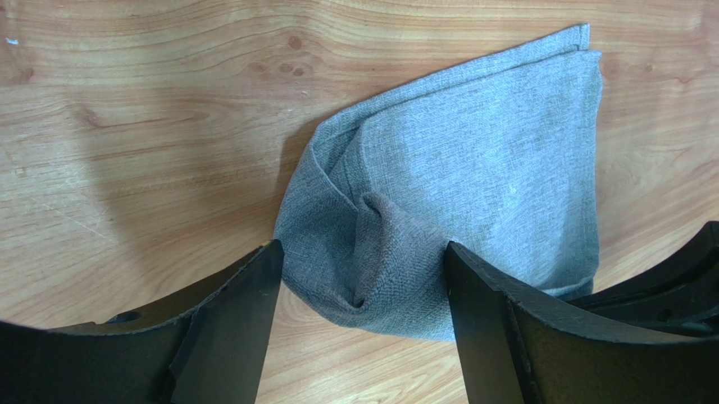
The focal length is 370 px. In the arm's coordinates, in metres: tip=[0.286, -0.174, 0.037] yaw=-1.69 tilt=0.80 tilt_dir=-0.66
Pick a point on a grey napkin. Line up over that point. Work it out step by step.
Grey napkin: at (453, 160)
Spot straight below the gripper: (362, 251)
Gap right in the image ≈ 0.070 m
Gap up in the image ≈ 0.033 m
Image right, in the arm's axes = (cos(yaw), sin(yaw)) = (cos(-1.69), sin(-1.69)) = (-0.119, -0.993)
Image up, in the arm's axes = (-sin(yaw), cos(yaw)) = (0.993, -0.119)
Move = gap right × image right + gap up × image up = 0.070 × (-0.119, -0.993) + 0.033 × (0.993, -0.119) = (0.024, -0.073) m
Target = tip + move = (0.286, -0.174) + (0.024, -0.073) = (0.310, -0.247) m
Length of the move = √(0.024² + (-0.073)²) = 0.077 m
Already lined up (within 0.02 m)? 0.077 ≥ 0.02, so no
